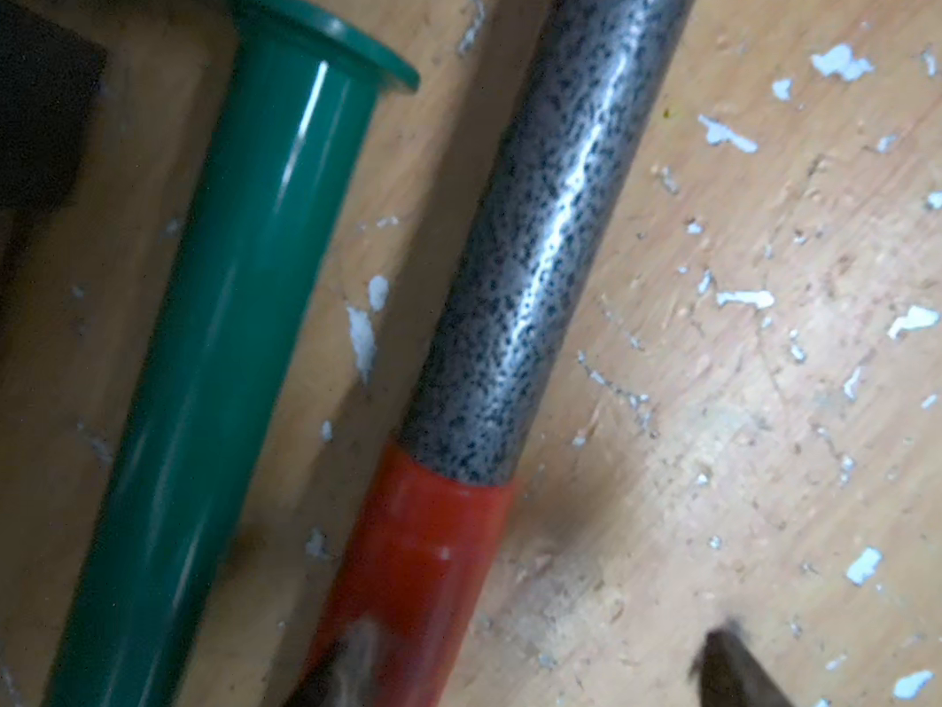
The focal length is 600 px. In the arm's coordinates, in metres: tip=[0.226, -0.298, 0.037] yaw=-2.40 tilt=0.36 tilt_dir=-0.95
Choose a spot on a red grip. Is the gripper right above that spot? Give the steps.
Red grip: at (428, 529)
Going straight down, the gripper lands at: (509, 559)
Error right in the picture ~ -0.014 m
Error up in the picture ~ 0.018 m
Picture right, in the arm's axes = (cos(yaw), sin(yaw)) = (cos(-2.40), sin(-2.40)) = (-0.737, -0.675)
Picture up, in the arm's axes = (-sin(yaw), cos(yaw)) = (0.675, -0.737)
Move = error right * picture right + error up * picture up = -0.014 * (-0.737, -0.675) + 0.018 * (0.675, -0.737) = (0.022, -0.004) m
Goal = tip + move = (0.226, -0.298) + (0.022, -0.004) = (0.248, -0.302) m
Length of the move = sqrt(0.022**2 + (-0.004)**2) = 0.022 m
Lined up (within 0.02 m)? 0.022 >= 0.02, so no
